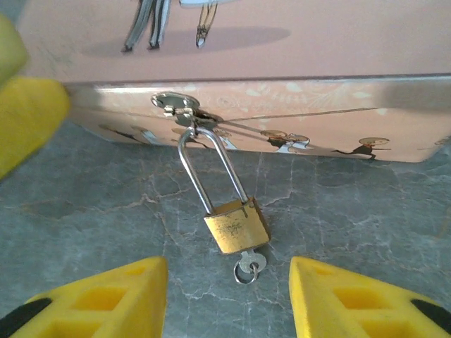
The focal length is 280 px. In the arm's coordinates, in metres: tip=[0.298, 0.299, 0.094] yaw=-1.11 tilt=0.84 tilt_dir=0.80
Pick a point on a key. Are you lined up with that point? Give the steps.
Key: pixel (248, 266)
Where the gripper would land if lowered straight down: (274, 266)
Offset right in the image ≈ -0.015 m
Offset up in the image ≈ 0.000 m
Image right, in the arm's axes = (cos(yaw), sin(yaw)) = (cos(-1.11), sin(-1.11)) = (0.445, -0.896)
Image up, in the arm's axes = (-sin(yaw), cos(yaw)) = (0.896, 0.445)
Move = offset right * image right + offset up * image up = -0.015 * (0.445, -0.896) + 0.000 * (0.896, 0.445) = (-0.007, 0.013) m
Target = tip + move = (0.298, 0.299) + (-0.007, 0.013) = (0.291, 0.312) m
Length of the move = sqrt((-0.007)^2 + 0.013^2) = 0.015 m
Lined up (within 0.02 m)? 0.015 < 0.02, so yes
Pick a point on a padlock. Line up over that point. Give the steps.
Padlock: pixel (236, 224)
Where the gripper would land if lowered straight down: (274, 266)
Offset right in the image ≈ -0.013 m
Offset up in the image ≈ 0.022 m
Image right, in the arm's axes = (cos(yaw), sin(yaw)) = (cos(-1.11), sin(-1.11)) = (0.445, -0.896)
Image up, in the arm's axes = (-sin(yaw), cos(yaw)) = (0.896, 0.445)
Move = offset right * image right + offset up * image up = -0.013 * (0.445, -0.896) + 0.022 * (0.896, 0.445) = (0.014, 0.021) m
Target = tip + move = (0.298, 0.299) + (0.014, 0.021) = (0.312, 0.320) m
Length of the move = sqrt(0.014^2 + 0.021^2) = 0.025 m
Lined up before the move (within 0.02 m)? 0.025 >= 0.02, so no
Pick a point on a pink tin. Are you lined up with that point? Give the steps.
Pink tin: pixel (282, 42)
Where the gripper would land if lowered straight down: (274, 266)
Offset right in the image ≈ 0.026 m
Offset up in the image ≈ 0.079 m
Image right, in the arm's axes = (cos(yaw), sin(yaw)) = (cos(-1.11), sin(-1.11)) = (0.445, -0.896)
Image up, in the arm's axes = (-sin(yaw), cos(yaw)) = (0.896, 0.445)
Move = offset right * image right + offset up * image up = 0.026 * (0.445, -0.896) + 0.079 * (0.896, 0.445) = (0.082, 0.012) m
Target = tip + move = (0.298, 0.299) + (0.082, 0.012) = (0.380, 0.311) m
Length of the move = sqrt(0.082^2 + 0.012^2) = 0.083 m
Lined up (within 0.02 m)? 0.083 >= 0.02, so no
